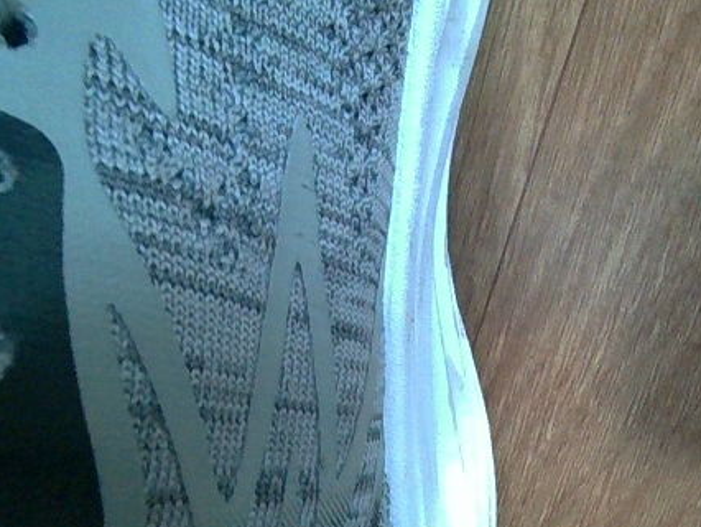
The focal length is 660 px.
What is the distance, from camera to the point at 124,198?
60 mm

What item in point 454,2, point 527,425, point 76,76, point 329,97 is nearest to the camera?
point 76,76

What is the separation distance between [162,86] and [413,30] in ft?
0.139

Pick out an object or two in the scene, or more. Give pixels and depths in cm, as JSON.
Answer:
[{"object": "sneaker", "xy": [222, 249], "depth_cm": 6.6}]

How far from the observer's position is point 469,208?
0.421 feet

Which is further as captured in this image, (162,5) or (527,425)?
(527,425)

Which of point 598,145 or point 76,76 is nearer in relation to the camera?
point 76,76

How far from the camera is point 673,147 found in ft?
0.369

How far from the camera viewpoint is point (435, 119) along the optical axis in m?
0.105

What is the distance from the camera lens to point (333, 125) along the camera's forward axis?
81mm

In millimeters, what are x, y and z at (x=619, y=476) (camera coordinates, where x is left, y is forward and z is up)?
(-55, 126, -43)

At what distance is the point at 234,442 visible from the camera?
6.6cm

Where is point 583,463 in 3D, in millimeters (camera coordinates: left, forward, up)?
(-48, 128, -41)

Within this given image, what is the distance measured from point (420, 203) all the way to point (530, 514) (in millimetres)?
76

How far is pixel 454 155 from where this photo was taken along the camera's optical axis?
0.419 ft

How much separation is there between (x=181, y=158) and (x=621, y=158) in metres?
0.083

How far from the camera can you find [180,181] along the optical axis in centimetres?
6.4

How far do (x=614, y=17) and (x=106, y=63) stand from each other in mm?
89
